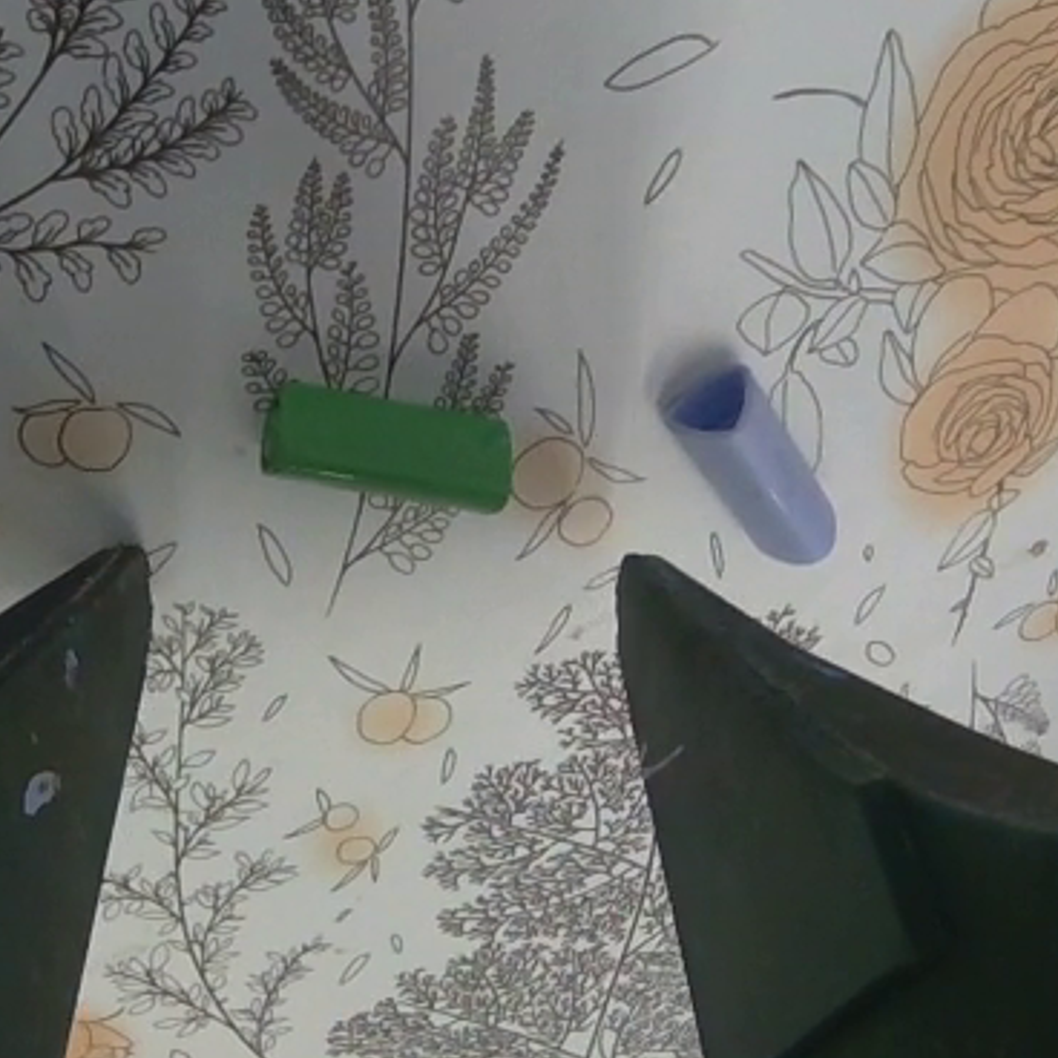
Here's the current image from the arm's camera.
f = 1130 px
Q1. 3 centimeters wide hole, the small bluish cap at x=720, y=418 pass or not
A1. yes

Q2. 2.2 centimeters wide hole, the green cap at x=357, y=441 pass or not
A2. yes

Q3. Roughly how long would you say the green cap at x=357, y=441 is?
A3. approximately 3.1 centimeters

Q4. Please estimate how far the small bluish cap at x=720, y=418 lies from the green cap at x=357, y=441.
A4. approximately 5.0 centimeters

